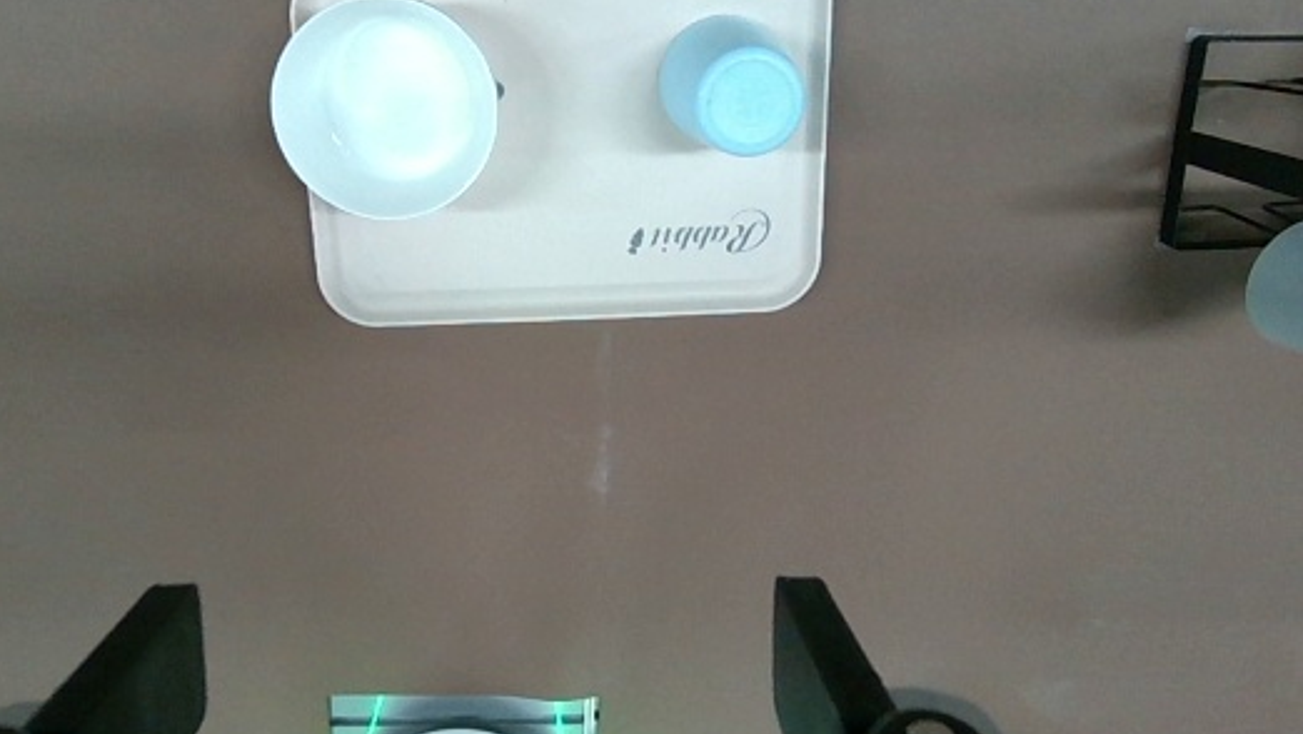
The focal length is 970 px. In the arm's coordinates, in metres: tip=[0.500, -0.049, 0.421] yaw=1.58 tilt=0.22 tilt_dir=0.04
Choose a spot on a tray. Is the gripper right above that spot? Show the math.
Tray: at (572, 283)
Where the gripper would land: (529, 121)
Error right in the image ≈ 0.024 m
Error up in the image ≈ -0.101 m
Image right, in the arm's axes = (cos(yaw), sin(yaw)) = (cos(1.58), sin(1.58)) = (-0.009, 1.000)
Image up, in the arm's axes = (-sin(yaw), cos(yaw)) = (-1.000, -0.009)
Move = error right × image right + error up × image up = 0.024 × (-0.009, 1.000) + (-0.101) × (-1.000, -0.009) = (0.101, 0.025) m
Goal = tip + move = (0.500, -0.049) + (0.101, 0.025) = (0.601, -0.024) m
Distance to move = √(0.101² + 0.025²) = 0.104 m
Lined up (within 0.02 m)? 0.104 ≥ 0.02, so no
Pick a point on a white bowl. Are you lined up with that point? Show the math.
White bowl: at (383, 106)
Where the gripper would land: (529, 121)
Error right in the image ≈ -0.082 m
Error up in the image ≈ 0.016 m
Image right, in the arm's axes = (cos(yaw), sin(yaw)) = (cos(1.58), sin(1.58)) = (-0.009, 1.000)
Image up, in the arm's axes = (-sin(yaw), cos(yaw)) = (-1.000, -0.009)
Move = error right × image right + error up × image up = -0.082 × (-0.009, 1.000) + 0.016 × (-1.000, -0.009) = (-0.015, -0.082) m
Goal = tip + move = (0.500, -0.049) + (-0.015, -0.082) = (0.485, -0.131) m
Distance to move = √((-0.015)² + (-0.082)²) = 0.083 m
Lined up (within 0.02 m)? 0.083 ≥ 0.02, so no
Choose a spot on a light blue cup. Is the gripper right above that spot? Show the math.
Light blue cup: at (730, 88)
Where the gripper would land: (529, 121)
Error right in the image ≈ 0.101 m
Error up in the image ≈ 0.031 m
Image right, in the arm's axes = (cos(yaw), sin(yaw)) = (cos(1.58), sin(1.58)) = (-0.009, 1.000)
Image up, in the arm's axes = (-sin(yaw), cos(yaw)) = (-1.000, -0.009)
Move = error right × image right + error up × image up = 0.101 × (-0.009, 1.000) + 0.031 × (-1.000, -0.009) = (-0.032, 0.101) m
Goal = tip + move = (0.500, -0.049) + (-0.032, 0.101) = (0.468, 0.052) m
Distance to move = √((-0.032)² + 0.101²) = 0.106 m
Lined up (within 0.02 m)? 0.106 ≥ 0.02, so no
